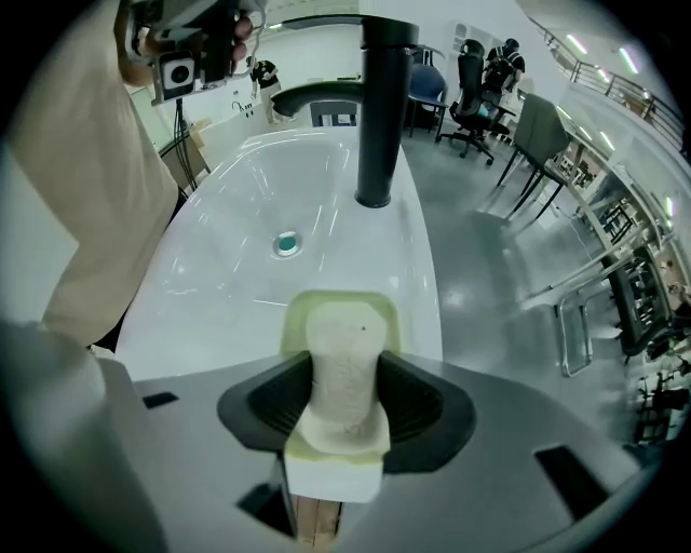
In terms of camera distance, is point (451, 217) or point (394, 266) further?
point (451, 217)

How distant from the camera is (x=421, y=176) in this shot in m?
1.077

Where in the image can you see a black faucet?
[377,98]

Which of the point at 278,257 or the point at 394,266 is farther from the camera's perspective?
the point at 278,257

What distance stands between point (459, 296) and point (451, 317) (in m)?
0.110

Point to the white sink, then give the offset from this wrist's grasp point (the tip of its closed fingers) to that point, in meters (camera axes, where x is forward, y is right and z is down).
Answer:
(271,196), offset (0.215, -0.158, -0.222)

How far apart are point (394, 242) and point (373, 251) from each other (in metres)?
0.024

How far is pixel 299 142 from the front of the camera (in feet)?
1.000

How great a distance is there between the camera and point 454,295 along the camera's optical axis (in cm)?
67.1

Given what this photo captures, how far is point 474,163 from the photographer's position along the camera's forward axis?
119.5 cm

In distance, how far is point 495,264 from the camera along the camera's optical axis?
71.6 centimetres

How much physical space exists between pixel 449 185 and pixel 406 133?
1.064m

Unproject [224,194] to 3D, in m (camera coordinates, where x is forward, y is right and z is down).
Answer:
(0.251, -0.235, -0.149)

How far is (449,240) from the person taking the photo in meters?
0.803

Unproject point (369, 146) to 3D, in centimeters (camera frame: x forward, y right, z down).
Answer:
(12.5, 2.1, -11.5)

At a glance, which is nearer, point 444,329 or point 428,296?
point 428,296

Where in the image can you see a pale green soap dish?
(295, 325)

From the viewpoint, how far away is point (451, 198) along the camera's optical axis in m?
0.958

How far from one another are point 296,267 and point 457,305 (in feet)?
2.349

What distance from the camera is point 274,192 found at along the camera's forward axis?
0.321 meters
